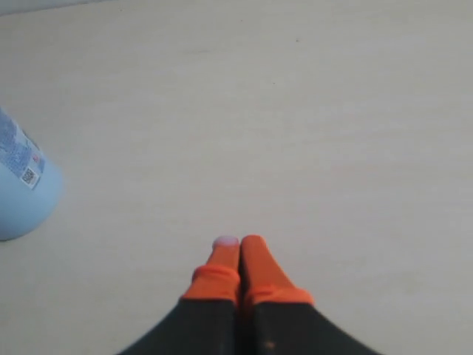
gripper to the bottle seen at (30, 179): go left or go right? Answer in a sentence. To line up with the bottle seen at (30, 179), the gripper must shift left.
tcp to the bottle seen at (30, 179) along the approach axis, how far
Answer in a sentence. The bottle seen at (30, 179) lies ahead of the gripper tips, along the gripper axis, by 18 cm.
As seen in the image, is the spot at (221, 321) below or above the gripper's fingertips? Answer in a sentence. The spot at (221, 321) appears below the gripper's fingertips in the image.
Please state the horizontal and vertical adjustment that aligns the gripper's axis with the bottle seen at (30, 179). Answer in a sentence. In the gripper's own frame, pointing the fingers straight at the bottle seen at (30, 179) calls for a shift of 17 cm left and 4 cm down.
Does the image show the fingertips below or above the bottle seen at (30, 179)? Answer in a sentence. The fingertips appear below the bottle seen at (30, 179) in the image.
